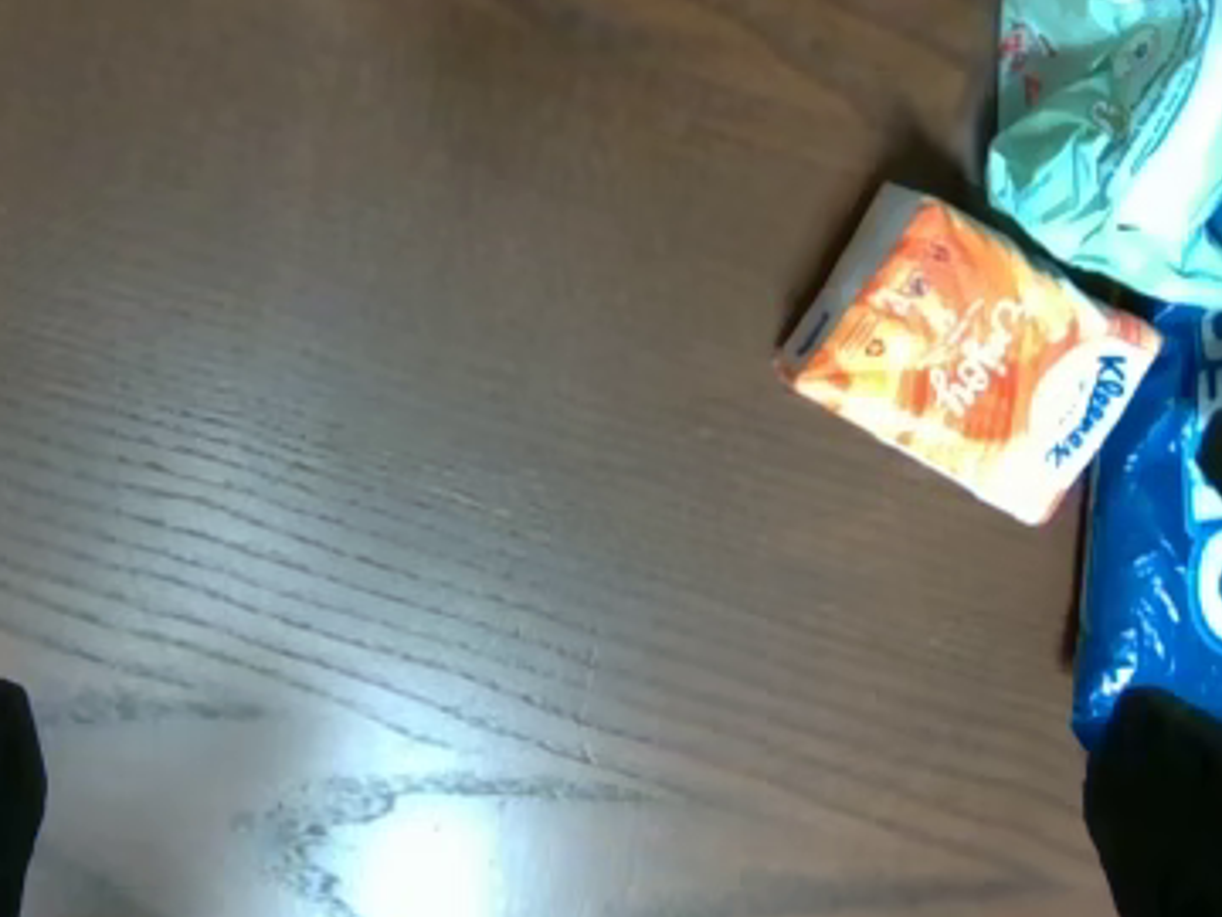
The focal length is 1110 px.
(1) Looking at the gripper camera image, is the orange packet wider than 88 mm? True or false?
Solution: false
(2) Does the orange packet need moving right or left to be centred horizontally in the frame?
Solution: left
